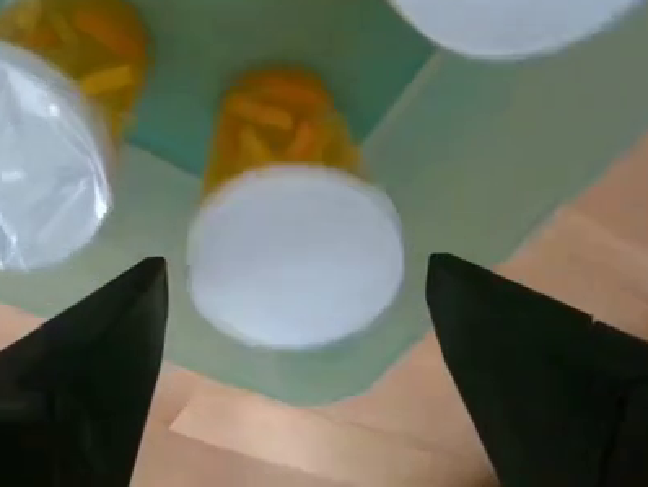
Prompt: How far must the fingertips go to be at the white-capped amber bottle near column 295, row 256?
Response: 0.3 inches.

